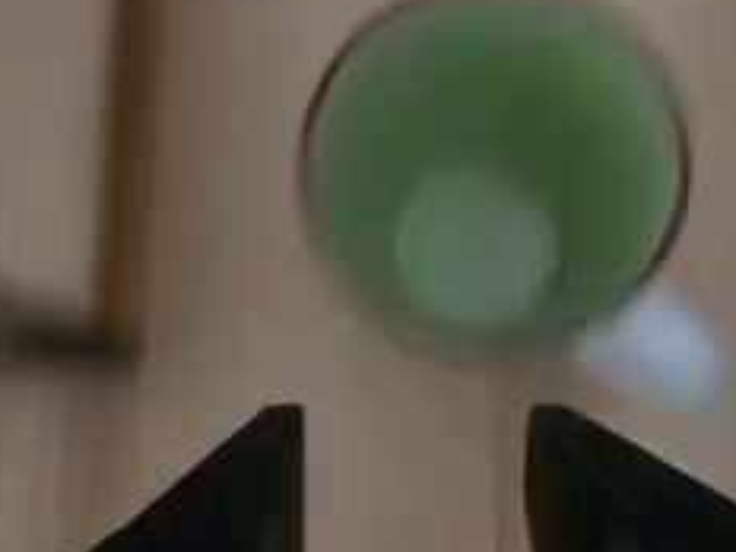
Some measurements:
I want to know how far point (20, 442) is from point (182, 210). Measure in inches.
3.6

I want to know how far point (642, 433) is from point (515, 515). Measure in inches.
1.8

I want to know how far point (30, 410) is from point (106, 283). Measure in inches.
1.9

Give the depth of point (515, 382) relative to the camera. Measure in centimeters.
32.3

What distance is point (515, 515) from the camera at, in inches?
12.5

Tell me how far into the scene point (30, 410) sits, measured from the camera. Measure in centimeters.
33.2

